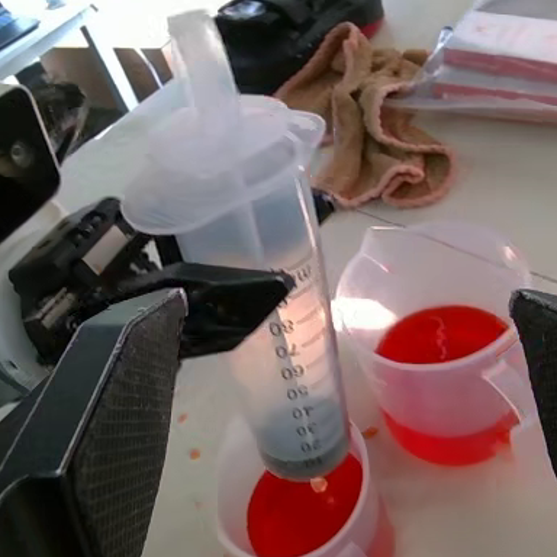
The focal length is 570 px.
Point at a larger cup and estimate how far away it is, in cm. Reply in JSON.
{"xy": [453, 414], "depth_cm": 27.8}
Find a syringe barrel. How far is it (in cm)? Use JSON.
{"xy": [286, 374], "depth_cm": 18.8}
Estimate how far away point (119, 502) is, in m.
0.07
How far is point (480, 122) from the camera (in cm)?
54.6
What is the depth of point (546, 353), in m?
0.09
